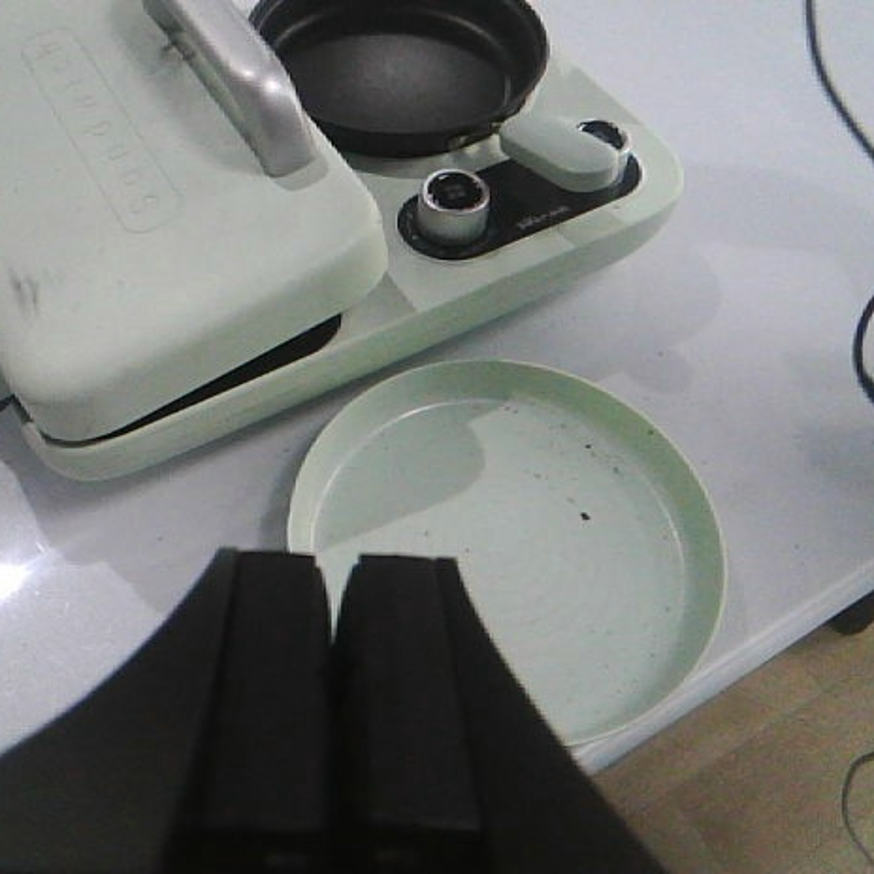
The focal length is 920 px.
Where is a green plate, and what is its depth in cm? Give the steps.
Position in the image: (517, 547)
Endpoints: (330, 423), (710, 639)
Size in pixels = √((710 − 330)² + (639 − 423)²) = 437 px
Physical size ≈ 18.4 cm
Distance = focal length × physical size / size in pixels = 920 × 18.4 / 437 = 38.7 cm
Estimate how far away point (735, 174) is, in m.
0.56
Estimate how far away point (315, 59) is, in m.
0.54
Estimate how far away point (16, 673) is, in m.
0.38
